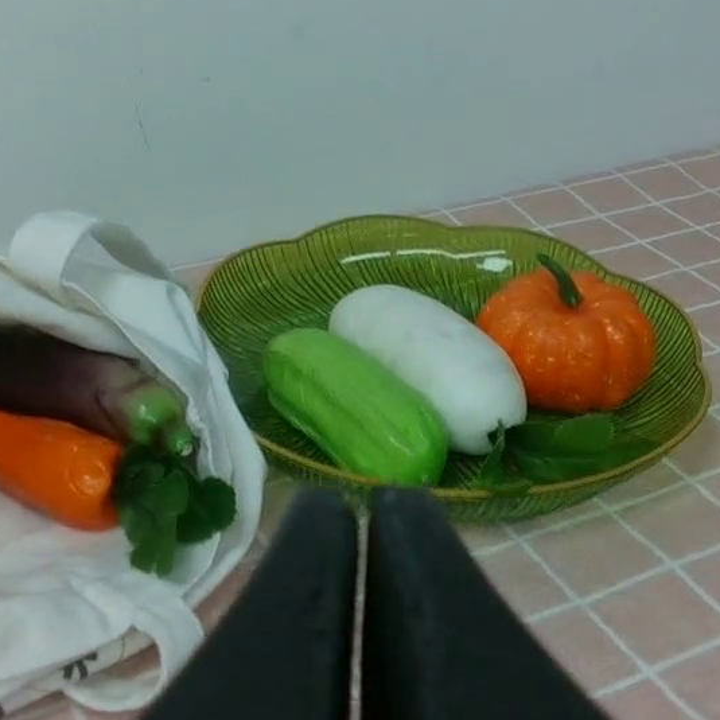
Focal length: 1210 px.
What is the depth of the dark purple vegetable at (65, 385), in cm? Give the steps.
Actual size ≈ 3.1 cm
Opposite edges: (57, 419), (76, 344)
Size in pixels = sqrt((76 - 57)^2 + (419 - 344)^2) = 77 px
Distance from the camera = focal length * actual size / size in pixels = 1210 * 3.1 / 77 = 48.7 cm
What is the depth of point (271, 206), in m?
0.732
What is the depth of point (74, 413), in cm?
48.7
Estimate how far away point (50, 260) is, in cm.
48.4
